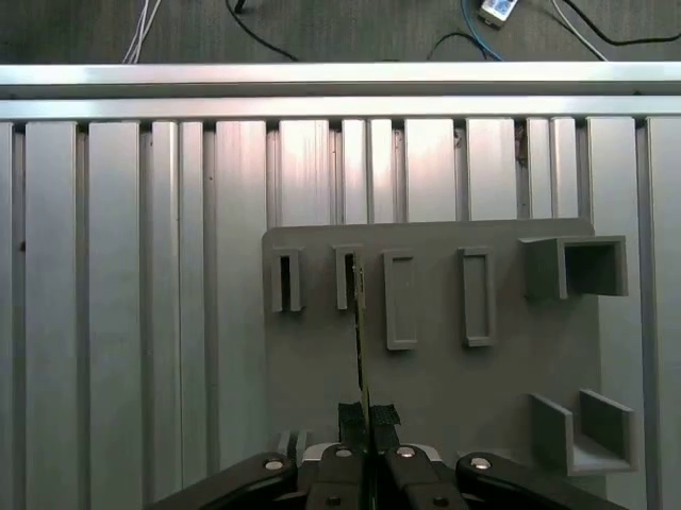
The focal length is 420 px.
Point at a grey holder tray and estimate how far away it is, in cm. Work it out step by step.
Location: (460, 345)
Endpoints: (267, 356), (598, 346)
Span in the image = sqrt((598 - 267)**2 + (356 - 346)**2) = 331 px
True span ~ 20.5 cm
Distance = focal length * true span / span in the image = 420 * 20.5 / 331 = 26.0 cm
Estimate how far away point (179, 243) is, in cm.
26.5
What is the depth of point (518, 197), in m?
0.273
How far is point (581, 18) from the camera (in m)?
1.143
